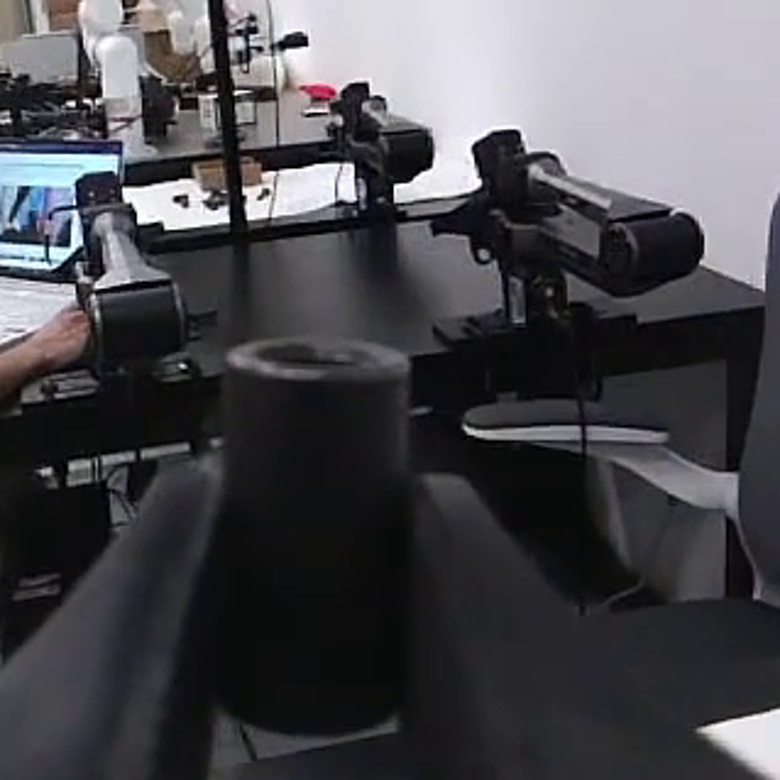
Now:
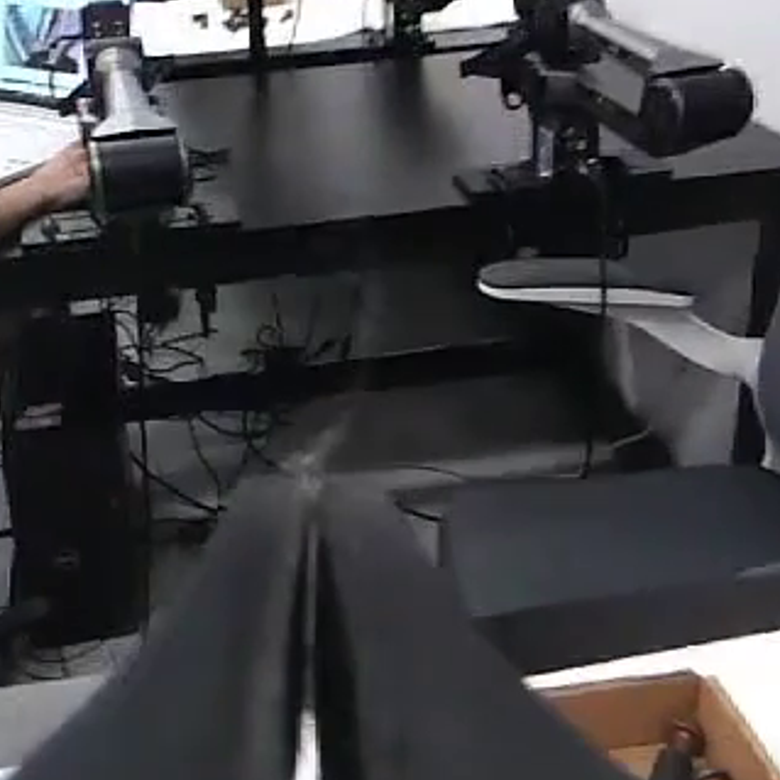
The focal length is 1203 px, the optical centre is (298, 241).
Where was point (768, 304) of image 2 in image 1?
[740, 437]
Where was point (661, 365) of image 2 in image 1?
[648, 515]
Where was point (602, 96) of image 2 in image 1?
[564, 244]
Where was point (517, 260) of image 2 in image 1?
[498, 403]
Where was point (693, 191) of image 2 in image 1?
[658, 334]
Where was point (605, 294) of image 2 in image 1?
[584, 431]
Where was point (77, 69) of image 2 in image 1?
[70, 240]
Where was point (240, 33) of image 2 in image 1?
[220, 210]
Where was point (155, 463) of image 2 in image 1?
hidden
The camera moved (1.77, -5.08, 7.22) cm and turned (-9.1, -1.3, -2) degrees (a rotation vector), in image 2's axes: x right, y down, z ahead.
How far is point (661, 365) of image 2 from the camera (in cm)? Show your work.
Match in image 1: (648, 515)
Lens distortion: small
With the camera's turn undone = (648, 515) rotated by (9.1, 1.3, 2) degrees = (663, 333)
Shift in y = 333 − 365 = -32 px
Pixels from centre = 333 − 241 = 92 px
Depth = (focal length × move down − pixels from centre × move ahead) / shift = (1203 × (-5.08) − 92 × 7.22) / (-32) = (-6111.24 − 664.24) / (-32) = -6775.48 / (-32) = 211.7 cm
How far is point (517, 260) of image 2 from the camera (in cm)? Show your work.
Match in image 1: (498, 403)
Lens distortion: small
With the camera's turn undone = (498, 403) rotated by (9.1, 1.3, 2) degrees = (522, 219)
Shift in y = 219 − 260 = -41 px
Pixels from centre = 219 − 241 = -22 px
Depth = (focal length × move down − pixels from centre × move ahead) / shift = (1203 × (-5.08) − (-22) × 7.22) / (-41) = (-6111.24 − (-158.84)) / (-41) = -5952.4 / (-41) = 145.2 cm
